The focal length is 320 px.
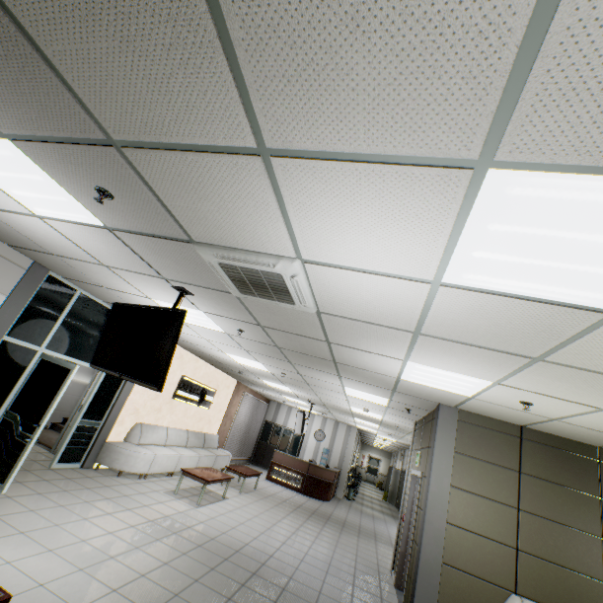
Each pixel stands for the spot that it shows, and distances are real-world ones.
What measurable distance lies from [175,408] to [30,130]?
910cm

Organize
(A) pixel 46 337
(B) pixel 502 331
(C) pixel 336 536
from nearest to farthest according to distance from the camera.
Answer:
(B) pixel 502 331 → (A) pixel 46 337 → (C) pixel 336 536

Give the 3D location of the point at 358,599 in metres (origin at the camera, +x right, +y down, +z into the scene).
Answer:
(0.94, 4.92, 5.32)

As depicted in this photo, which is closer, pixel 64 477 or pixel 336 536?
pixel 64 477

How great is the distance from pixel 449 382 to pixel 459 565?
2.71 m

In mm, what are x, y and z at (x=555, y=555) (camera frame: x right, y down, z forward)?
(3470, 3469, 4435)

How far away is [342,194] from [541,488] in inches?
221

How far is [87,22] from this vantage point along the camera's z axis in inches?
48.9

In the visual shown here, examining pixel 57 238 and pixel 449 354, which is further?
pixel 57 238

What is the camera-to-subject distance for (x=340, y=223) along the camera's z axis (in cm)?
191

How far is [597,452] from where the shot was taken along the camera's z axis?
4834 mm

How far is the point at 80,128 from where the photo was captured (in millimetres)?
1841

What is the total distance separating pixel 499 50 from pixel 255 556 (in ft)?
23.3

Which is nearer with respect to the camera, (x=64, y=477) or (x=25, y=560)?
(x=25, y=560)

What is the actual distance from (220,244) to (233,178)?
883 millimetres

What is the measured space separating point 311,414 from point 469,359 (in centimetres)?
1514

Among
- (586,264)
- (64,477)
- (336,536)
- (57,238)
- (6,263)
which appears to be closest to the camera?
(586,264)

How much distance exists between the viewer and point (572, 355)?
253 cm

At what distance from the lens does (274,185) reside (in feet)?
5.90

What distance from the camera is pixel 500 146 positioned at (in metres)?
1.21

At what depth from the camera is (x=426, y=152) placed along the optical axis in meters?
1.32

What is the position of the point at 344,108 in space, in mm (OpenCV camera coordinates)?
(172, -773, 1251)

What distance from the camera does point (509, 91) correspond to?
1.05 metres
